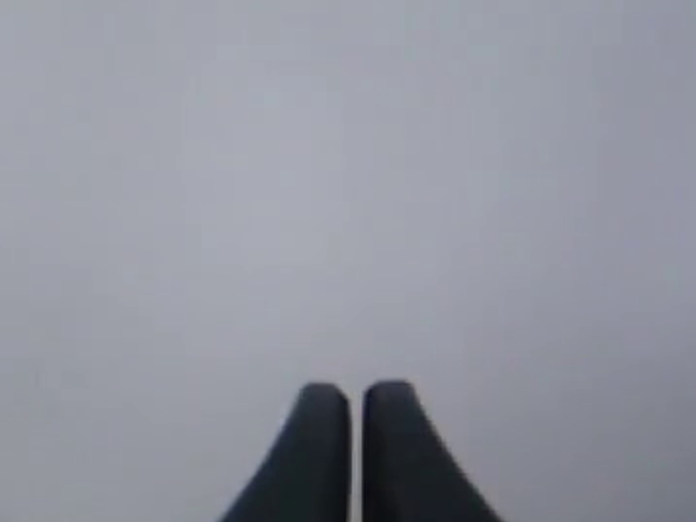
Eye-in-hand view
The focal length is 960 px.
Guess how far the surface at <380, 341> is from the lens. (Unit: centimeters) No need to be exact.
53 centimeters
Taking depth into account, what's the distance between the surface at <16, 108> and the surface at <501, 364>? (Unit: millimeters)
289 millimeters
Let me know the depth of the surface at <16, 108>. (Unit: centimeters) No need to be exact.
44 centimeters
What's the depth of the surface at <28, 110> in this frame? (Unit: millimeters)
442 millimeters
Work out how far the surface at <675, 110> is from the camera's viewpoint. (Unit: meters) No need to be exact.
0.48 meters
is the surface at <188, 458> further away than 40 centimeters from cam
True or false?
True
